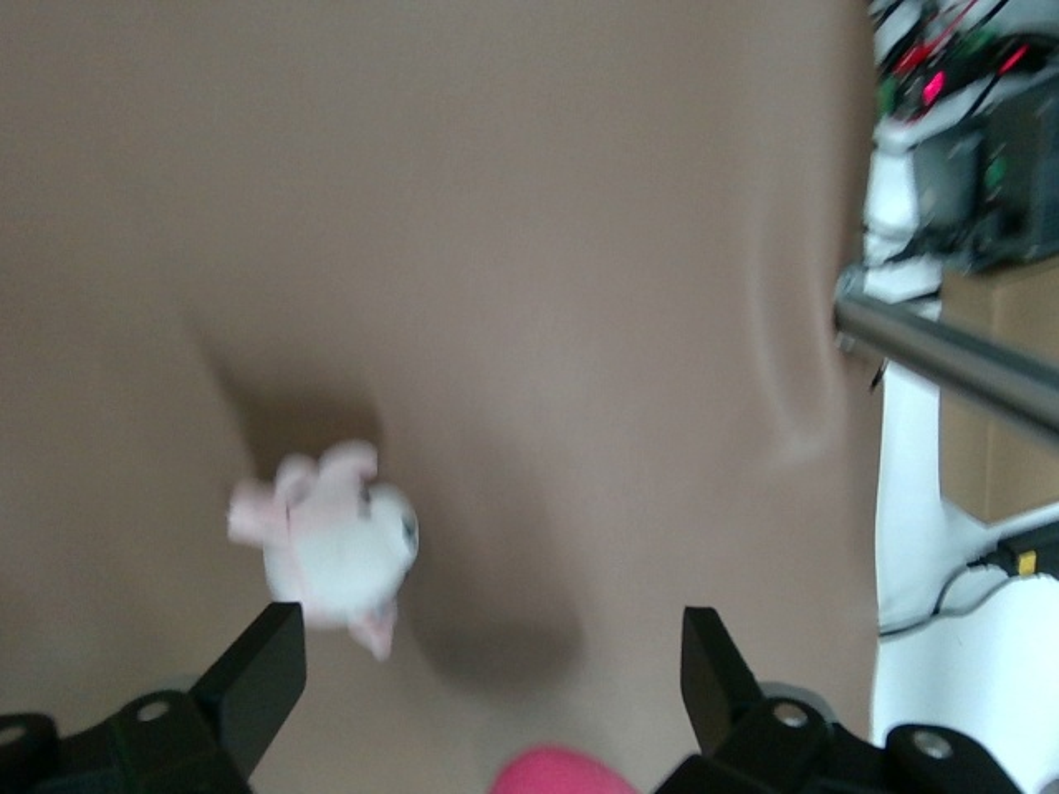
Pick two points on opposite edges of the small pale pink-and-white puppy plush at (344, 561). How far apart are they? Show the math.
Real size ≈ 18.0 cm
Edge pixels: (282, 462), (391, 634)
Apparent size = √((391 - 282)² + (634 - 462)²) = 204 px
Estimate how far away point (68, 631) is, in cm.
61.6
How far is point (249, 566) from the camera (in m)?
0.619
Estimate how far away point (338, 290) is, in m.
0.524
